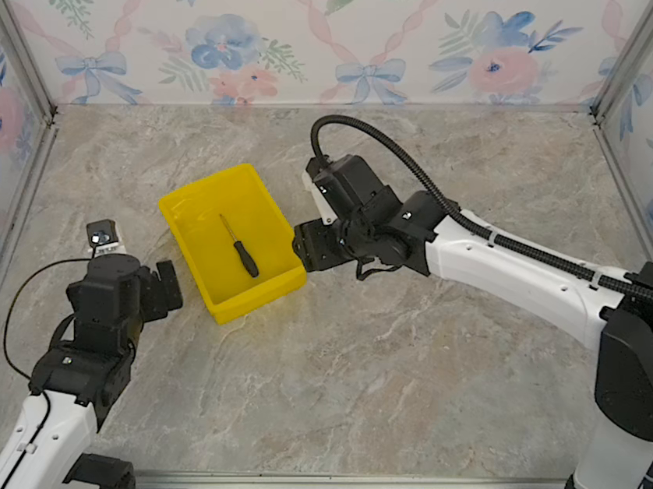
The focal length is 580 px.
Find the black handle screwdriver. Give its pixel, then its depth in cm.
(249, 263), 97.7 cm
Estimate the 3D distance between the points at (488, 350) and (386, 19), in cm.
61.0
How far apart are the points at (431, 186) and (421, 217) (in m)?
0.04
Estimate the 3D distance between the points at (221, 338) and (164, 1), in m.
0.61
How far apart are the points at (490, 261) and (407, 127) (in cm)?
67.2
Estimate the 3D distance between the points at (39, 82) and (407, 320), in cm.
85.9
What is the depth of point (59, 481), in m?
0.52
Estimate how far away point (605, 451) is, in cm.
58.2
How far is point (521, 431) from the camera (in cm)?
82.8
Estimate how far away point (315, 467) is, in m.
0.80
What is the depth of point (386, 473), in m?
0.80
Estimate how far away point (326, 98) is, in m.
1.25
